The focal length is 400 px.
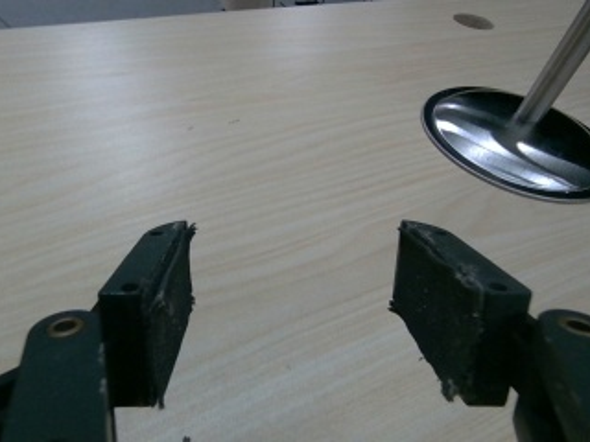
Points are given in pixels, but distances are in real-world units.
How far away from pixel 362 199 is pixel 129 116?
175 mm

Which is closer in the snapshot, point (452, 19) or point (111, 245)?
point (111, 245)

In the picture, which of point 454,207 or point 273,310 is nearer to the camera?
point 273,310

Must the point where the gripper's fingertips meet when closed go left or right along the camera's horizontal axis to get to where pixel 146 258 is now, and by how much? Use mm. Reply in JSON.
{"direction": "left", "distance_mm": 31}

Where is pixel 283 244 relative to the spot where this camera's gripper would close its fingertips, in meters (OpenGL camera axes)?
(-0.008, -0.006, -0.109)

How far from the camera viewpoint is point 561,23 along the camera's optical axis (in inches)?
22.12

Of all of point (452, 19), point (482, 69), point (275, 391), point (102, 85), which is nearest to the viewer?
point (275, 391)

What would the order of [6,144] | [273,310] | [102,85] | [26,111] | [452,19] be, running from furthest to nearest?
[452,19] → [102,85] → [26,111] → [6,144] → [273,310]

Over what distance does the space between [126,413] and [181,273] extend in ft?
0.316

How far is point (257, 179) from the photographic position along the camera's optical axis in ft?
0.837

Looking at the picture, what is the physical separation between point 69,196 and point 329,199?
155mm

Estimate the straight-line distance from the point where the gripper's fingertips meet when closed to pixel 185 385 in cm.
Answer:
9.0

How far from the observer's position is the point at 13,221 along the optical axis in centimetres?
20.1

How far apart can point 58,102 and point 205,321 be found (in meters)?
0.213

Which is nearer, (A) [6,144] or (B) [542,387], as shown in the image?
(B) [542,387]

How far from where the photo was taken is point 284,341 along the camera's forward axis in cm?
18.3

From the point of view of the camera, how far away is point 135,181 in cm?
23.6

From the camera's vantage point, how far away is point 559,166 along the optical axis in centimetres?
30.5

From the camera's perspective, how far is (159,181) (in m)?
0.240

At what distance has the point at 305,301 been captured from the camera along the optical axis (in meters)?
0.199

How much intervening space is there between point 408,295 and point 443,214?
0.580ft

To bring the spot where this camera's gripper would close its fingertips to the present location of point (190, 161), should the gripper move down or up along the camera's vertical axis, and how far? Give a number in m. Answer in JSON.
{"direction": "up", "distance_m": 0.046}

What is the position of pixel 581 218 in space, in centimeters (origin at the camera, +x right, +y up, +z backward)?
(18.7, 0.2, -27.8)

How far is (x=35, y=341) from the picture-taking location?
0.199 ft

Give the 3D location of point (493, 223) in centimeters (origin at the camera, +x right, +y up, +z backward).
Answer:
(12.4, -0.2, -26.1)

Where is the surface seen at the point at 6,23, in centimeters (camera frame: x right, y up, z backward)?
(-134.1, 92.4, -172.8)
